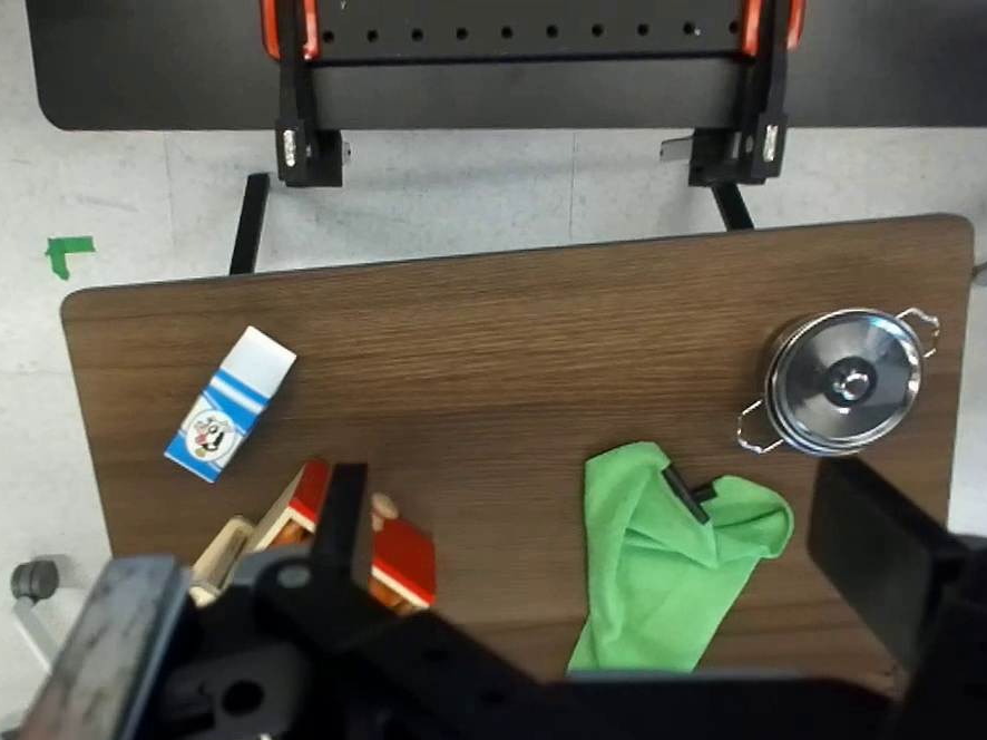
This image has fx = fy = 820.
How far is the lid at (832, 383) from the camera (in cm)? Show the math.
Real span ≈ 10.2 cm
Edge pixels: (768, 391), (921, 372)
Span in pixels = √((921 - 768)² + (391 - 372)²) = 154 px
Distance = focal length · real span / span in pixels = 820 · 10.2 / 154 = 54.3 cm
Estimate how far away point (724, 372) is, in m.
0.575
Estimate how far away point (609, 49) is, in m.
0.484
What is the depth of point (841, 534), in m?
0.144
